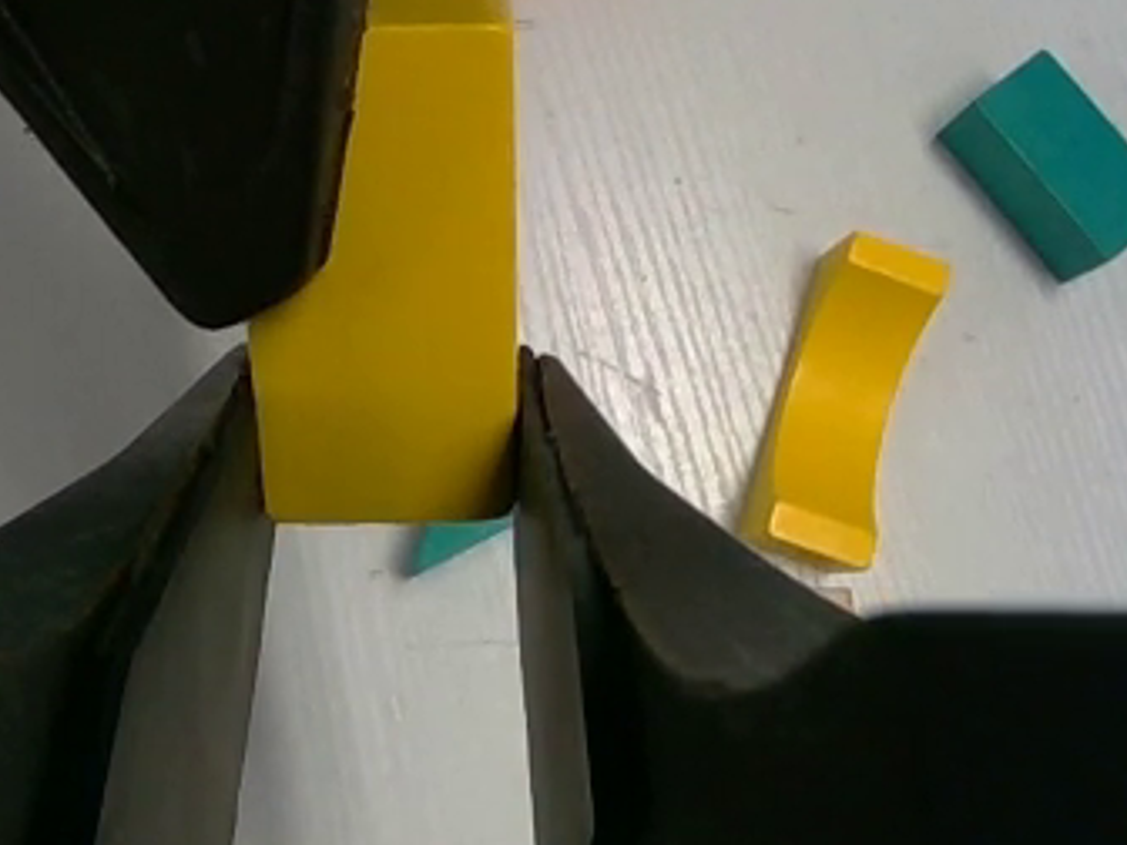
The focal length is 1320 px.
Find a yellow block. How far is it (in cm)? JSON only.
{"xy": [390, 360], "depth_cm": 12.3}
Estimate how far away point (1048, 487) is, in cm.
32.0
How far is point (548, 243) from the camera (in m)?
0.330
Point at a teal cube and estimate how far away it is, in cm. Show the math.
Pixel: (1051, 165)
Endpoints: (991, 91), (1123, 247)
Size in the image = sqrt((1123 - 991)**2 + (247 - 91)**2) = 204 px
Real size ~ 4.8 cm
Depth = focal length * real size / size in the image = 1320 * 4.8 / 204 = 31.1 cm
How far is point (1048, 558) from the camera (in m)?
0.316
